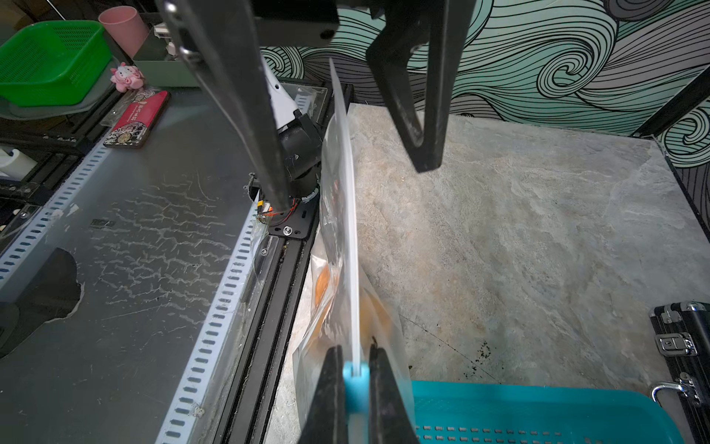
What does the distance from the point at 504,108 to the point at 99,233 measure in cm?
89.0

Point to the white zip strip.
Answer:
(348, 192)

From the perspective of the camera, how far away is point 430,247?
1.452 ft

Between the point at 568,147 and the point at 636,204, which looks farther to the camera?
the point at 568,147

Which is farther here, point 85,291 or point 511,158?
point 511,158

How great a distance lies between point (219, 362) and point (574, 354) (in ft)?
1.69

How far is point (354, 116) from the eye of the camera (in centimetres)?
59.2

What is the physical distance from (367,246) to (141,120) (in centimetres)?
58.2

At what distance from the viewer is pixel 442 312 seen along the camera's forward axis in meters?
0.39

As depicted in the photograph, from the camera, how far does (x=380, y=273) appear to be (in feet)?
1.38

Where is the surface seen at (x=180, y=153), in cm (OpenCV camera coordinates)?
(-38.7, -13.3, 53.1)

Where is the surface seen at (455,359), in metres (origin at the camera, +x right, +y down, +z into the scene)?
(0.136, 0.189, 0.362)

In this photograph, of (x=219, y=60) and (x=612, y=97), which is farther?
(x=612, y=97)

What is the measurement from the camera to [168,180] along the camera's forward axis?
0.50 m

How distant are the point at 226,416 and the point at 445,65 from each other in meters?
0.43

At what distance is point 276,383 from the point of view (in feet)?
1.13

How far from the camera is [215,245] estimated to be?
1.426ft

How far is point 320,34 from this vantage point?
12.4cm
